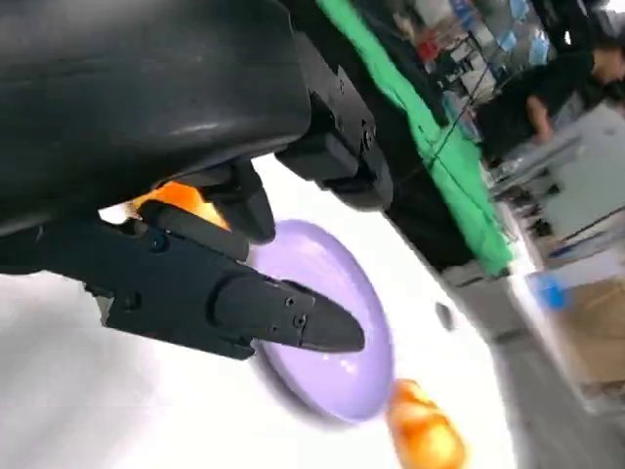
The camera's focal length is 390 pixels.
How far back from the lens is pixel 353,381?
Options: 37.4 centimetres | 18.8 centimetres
37.4 centimetres
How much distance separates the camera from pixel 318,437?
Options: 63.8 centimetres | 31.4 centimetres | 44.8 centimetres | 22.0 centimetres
31.4 centimetres
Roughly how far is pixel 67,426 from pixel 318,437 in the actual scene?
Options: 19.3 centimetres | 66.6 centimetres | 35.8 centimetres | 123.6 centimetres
19.3 centimetres
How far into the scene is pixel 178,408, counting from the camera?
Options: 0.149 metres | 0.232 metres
0.232 metres
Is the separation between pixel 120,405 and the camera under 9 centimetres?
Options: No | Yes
No
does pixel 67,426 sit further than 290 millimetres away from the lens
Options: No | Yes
No
